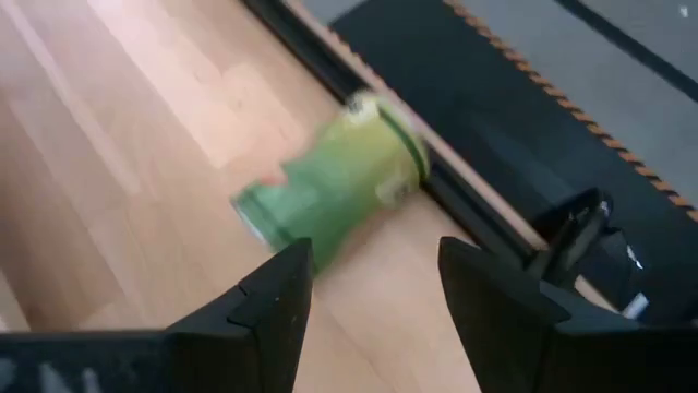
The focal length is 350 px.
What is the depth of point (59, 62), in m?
0.27
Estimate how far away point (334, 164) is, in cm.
17.9
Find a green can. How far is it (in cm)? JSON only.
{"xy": [333, 180], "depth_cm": 17.7}
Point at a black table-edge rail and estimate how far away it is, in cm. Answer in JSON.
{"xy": [480, 224], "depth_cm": 21.4}
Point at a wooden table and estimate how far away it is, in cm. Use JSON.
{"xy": [98, 186], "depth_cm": 23.7}
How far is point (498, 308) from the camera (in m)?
0.07
